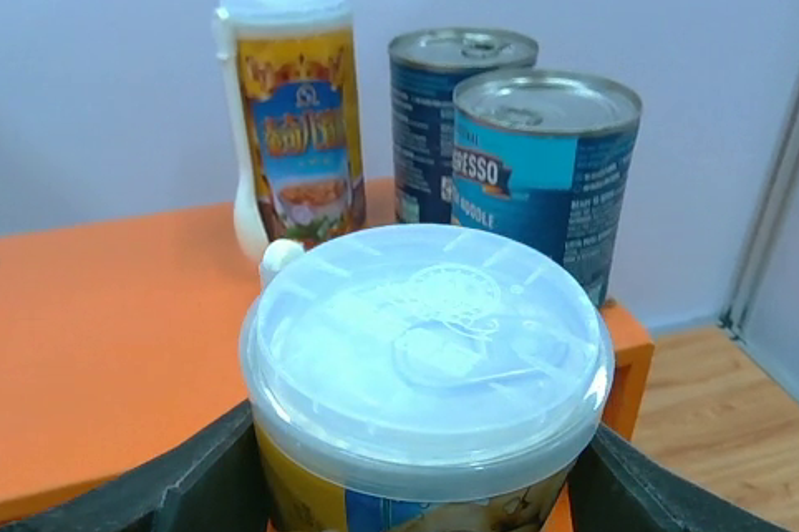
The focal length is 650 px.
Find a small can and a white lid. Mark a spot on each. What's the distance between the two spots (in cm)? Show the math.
Small can: at (546, 136), depth ≈ 26.3 cm
White lid: at (428, 360), depth ≈ 10.8 cm
Difference across the image ≈ 9.9 cm
Depth difference = 26.3 - 10.8 = 15.5 cm
Total distance = √(difference across the image² + depth difference²) = √(9.9² + 15.5²) = 18.4 cm
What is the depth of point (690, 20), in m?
0.682
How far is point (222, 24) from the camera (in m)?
0.293
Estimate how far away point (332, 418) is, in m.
0.099
